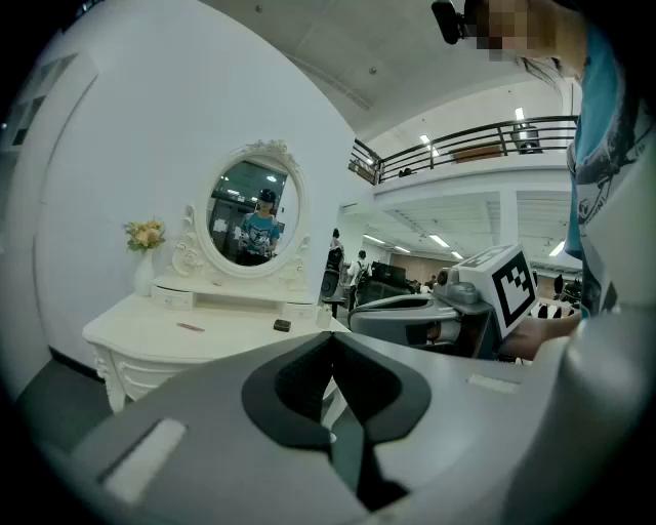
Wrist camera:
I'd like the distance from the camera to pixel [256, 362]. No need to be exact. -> roughly 6 cm
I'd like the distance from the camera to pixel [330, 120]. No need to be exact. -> roughly 82 cm
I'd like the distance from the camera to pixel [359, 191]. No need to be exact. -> roughly 315 cm
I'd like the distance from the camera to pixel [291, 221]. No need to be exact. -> roughly 81 cm
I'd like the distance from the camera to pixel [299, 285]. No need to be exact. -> roughly 84 cm
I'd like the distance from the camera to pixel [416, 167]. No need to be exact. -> roughly 254 cm
